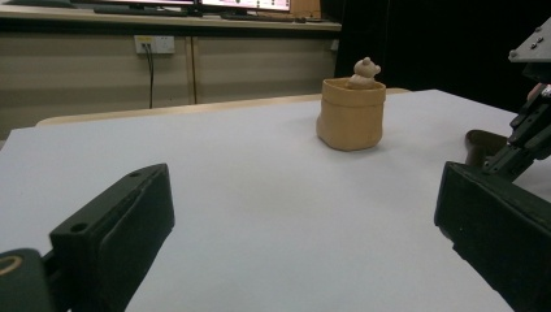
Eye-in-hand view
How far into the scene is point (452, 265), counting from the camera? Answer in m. 0.20
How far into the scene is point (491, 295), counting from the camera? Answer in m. 0.18
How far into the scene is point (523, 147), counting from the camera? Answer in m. 0.27
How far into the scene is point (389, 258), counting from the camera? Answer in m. 0.20
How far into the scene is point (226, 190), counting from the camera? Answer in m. 0.27
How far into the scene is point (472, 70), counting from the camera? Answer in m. 1.02
